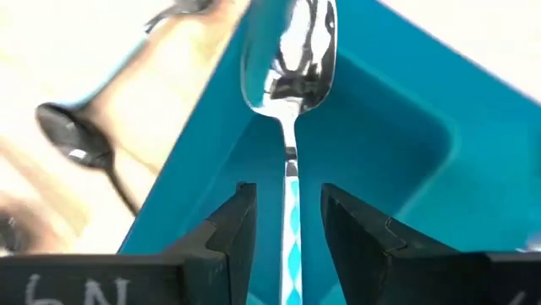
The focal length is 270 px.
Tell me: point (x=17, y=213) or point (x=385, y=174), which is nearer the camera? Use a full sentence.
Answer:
Between point (x=17, y=213) and point (x=385, y=174), the lens is nearest to point (x=385, y=174).
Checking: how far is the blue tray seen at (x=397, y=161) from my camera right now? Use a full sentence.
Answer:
The blue tray seen at (x=397, y=161) lies at roughly 6.2 in from the camera.
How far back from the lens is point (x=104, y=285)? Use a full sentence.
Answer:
From the look of it, point (x=104, y=285) is 1.4 in from the camera.
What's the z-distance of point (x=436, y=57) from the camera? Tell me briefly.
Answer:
The picture puts point (x=436, y=57) at a depth of 5.6 in.
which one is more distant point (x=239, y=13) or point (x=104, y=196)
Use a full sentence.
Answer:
Between point (x=239, y=13) and point (x=104, y=196), the greater distance from the camera belongs to point (x=104, y=196).
